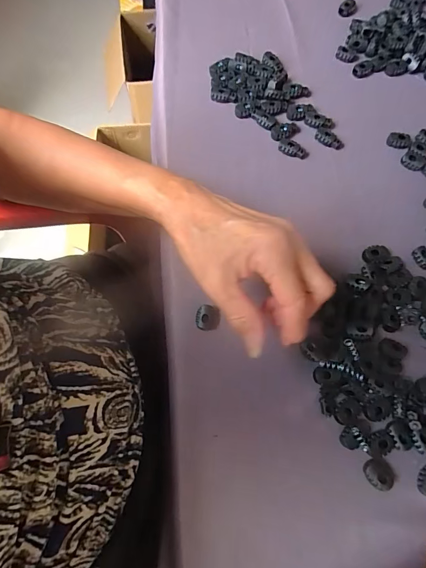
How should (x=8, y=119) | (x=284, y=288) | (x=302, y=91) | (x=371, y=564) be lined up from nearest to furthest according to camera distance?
(x=284, y=288), (x=371, y=564), (x=8, y=119), (x=302, y=91)

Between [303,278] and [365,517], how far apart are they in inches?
7.59

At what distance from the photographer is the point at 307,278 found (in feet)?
0.794

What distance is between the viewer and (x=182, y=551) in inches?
10.55

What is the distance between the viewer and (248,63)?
16.26 inches

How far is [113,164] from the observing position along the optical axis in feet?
0.919

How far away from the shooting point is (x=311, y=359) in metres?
0.309

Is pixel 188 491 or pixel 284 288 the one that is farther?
pixel 188 491

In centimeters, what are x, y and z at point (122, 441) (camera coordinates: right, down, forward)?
(-7.3, 12.7, 29.0)

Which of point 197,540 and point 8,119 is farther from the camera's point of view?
point 8,119

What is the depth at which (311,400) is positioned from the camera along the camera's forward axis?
0.989 ft

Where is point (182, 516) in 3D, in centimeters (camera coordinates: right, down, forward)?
(-2.3, 17.8, 27.5)

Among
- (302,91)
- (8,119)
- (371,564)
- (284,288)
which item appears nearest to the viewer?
(284,288)

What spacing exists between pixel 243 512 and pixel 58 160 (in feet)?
1.024

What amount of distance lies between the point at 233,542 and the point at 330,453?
100 mm

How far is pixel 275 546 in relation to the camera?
268 mm

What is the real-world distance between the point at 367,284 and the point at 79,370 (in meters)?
0.259

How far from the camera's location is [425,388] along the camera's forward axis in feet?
0.993

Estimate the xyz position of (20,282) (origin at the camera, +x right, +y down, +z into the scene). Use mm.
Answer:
(-172, -2, 321)

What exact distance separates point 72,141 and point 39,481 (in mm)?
254

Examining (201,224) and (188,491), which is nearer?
(201,224)

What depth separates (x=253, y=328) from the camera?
24.4 centimetres

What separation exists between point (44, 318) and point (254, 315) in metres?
0.182
